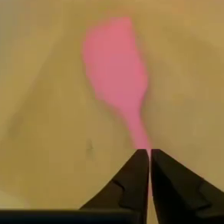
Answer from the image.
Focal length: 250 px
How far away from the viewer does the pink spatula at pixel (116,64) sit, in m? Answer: 0.181 meters, roughly.
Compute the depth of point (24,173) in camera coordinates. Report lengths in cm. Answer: It's roughly 18.2 centimeters from the lens.
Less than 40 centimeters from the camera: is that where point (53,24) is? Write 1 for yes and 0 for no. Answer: 1
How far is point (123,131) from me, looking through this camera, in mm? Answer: That's 179 millimeters.
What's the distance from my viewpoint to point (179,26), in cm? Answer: Roughly 17.9 centimeters from the viewpoint.
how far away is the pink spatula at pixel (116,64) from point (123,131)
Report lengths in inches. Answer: ~1.9 inches
